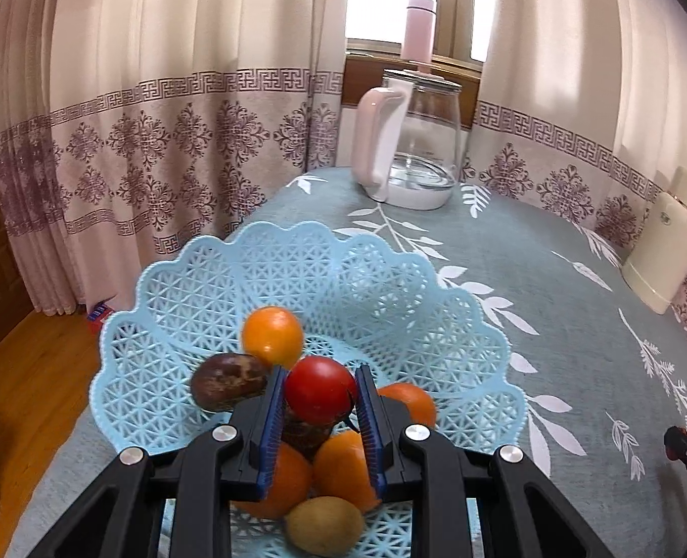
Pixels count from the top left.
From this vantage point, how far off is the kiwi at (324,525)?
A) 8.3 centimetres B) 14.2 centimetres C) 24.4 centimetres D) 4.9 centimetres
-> A
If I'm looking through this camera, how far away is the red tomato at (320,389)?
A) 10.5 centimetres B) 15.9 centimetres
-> A
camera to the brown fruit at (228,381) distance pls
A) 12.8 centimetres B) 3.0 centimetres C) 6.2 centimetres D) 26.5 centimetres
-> A
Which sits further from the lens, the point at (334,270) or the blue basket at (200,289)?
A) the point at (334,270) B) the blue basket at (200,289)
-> A
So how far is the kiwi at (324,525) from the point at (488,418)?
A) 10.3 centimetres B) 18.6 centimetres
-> A
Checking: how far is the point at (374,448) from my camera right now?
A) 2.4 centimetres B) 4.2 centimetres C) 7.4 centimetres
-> C
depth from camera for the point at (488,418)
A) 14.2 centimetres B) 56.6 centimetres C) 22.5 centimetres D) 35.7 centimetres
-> A
